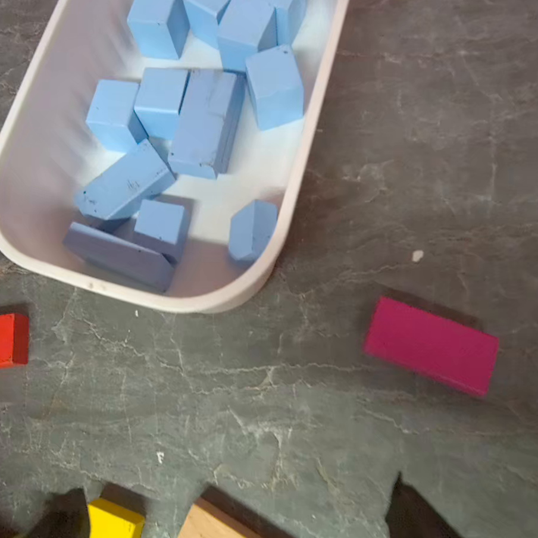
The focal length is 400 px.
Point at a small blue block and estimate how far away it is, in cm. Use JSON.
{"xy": [159, 23], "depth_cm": 26.3}
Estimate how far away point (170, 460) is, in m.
0.23
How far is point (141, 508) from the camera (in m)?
0.22
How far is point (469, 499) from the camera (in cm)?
19.9
